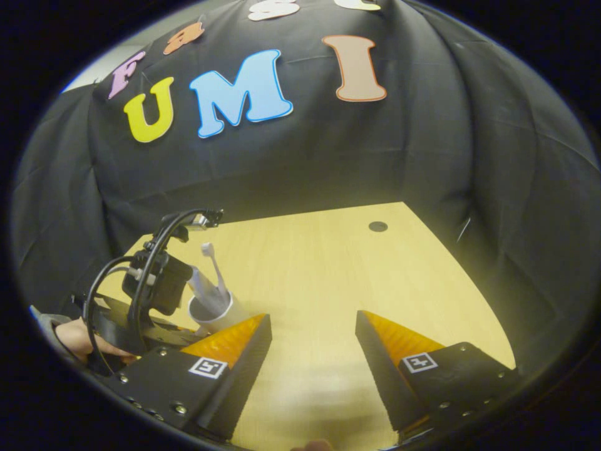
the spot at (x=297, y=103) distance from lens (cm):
48.2
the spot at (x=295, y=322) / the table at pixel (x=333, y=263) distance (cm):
17.9
